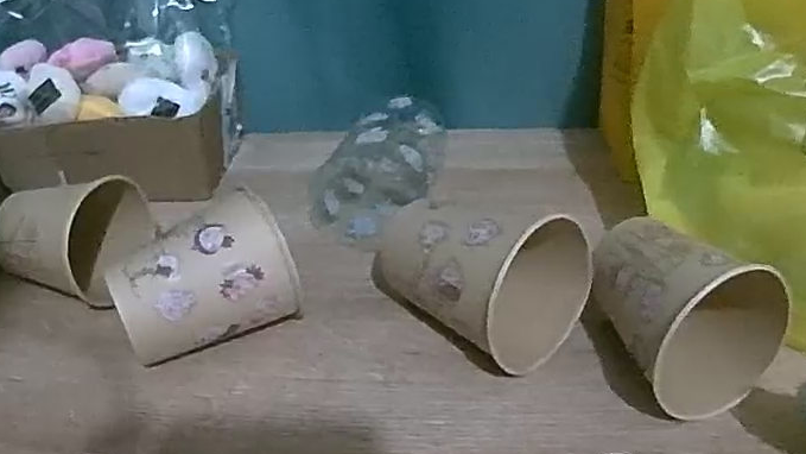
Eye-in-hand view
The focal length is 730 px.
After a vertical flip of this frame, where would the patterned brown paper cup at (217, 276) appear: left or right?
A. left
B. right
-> A
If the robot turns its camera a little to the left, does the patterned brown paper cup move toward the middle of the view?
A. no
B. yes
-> B
